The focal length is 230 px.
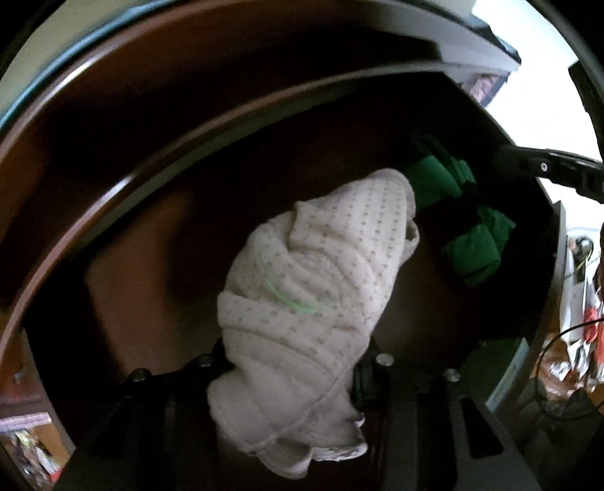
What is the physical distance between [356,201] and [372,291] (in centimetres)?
3.0

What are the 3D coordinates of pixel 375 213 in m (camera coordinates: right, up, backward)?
(0.026, 0.014, -0.070)

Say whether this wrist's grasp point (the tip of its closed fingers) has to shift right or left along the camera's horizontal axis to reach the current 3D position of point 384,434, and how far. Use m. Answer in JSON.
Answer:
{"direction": "right", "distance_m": 0.020}

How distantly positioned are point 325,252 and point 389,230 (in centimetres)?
2.3

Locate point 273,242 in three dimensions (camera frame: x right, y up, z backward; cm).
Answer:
(-0.7, 0.5, -6.8)

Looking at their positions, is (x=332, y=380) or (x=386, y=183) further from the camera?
(x=386, y=183)

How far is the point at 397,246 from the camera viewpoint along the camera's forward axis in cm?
6.8

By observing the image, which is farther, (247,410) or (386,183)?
(386,183)

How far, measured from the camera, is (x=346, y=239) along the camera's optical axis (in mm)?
64

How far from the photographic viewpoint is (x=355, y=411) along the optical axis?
0.054 metres

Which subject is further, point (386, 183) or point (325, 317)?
point (386, 183)

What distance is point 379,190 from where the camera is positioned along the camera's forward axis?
75 mm

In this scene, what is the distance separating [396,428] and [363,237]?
5.1cm

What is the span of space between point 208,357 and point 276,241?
43 millimetres

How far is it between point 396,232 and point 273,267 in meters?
0.040

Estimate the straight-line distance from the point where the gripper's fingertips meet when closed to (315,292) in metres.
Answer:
0.076

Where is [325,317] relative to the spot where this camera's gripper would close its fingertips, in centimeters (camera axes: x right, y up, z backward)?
(0.8, 2.0, 7.3)

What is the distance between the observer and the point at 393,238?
0.068 meters

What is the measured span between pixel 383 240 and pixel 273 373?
4.9cm

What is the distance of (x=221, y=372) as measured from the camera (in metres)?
0.060

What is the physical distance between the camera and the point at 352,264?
61 millimetres

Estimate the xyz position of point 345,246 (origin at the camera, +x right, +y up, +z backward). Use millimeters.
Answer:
(14, 3, -63)

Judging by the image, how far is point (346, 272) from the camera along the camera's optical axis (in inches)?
2.38

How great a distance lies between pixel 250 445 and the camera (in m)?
0.043
